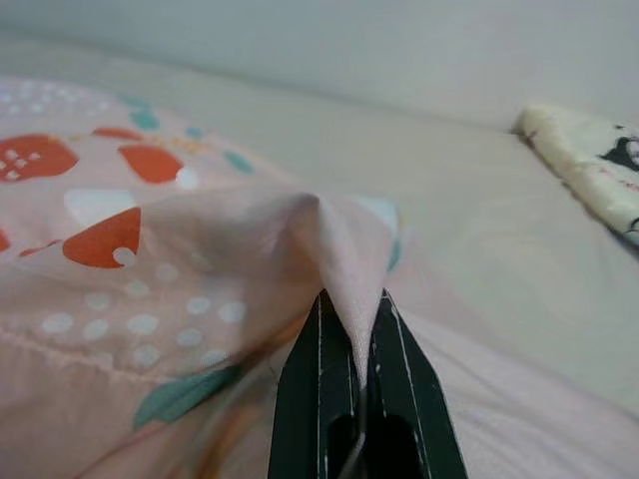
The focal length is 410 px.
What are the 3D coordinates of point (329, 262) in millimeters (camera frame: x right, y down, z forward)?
(2, 5, 85)

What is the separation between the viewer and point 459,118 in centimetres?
90.9

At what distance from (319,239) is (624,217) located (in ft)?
2.729

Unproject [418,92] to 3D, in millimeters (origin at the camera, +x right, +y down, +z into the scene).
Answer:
(205, -311, 857)

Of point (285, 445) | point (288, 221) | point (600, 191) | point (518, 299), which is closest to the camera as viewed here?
point (285, 445)

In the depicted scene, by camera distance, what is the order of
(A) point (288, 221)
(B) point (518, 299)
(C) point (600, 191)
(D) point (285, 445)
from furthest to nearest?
1. (C) point (600, 191)
2. (B) point (518, 299)
3. (A) point (288, 221)
4. (D) point (285, 445)

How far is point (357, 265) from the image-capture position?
8.5 centimetres

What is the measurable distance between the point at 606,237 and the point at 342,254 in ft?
2.638

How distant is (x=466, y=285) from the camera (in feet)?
1.630

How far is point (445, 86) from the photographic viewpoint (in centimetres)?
85.7

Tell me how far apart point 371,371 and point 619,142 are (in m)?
1.123

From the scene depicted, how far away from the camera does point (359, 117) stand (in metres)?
0.793

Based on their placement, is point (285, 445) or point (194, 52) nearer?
point (285, 445)

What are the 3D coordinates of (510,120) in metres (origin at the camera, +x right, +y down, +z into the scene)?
(0.440, -0.277, 0.940)

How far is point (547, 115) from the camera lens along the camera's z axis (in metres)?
0.911

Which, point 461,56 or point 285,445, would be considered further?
point 461,56

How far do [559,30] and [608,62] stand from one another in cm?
16.2

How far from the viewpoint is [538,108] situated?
92.1cm

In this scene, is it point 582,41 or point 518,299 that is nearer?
point 518,299

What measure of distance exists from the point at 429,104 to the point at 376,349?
0.889m

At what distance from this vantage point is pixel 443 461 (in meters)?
0.061

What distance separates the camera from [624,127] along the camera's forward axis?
0.981 m

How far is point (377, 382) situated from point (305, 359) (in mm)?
14
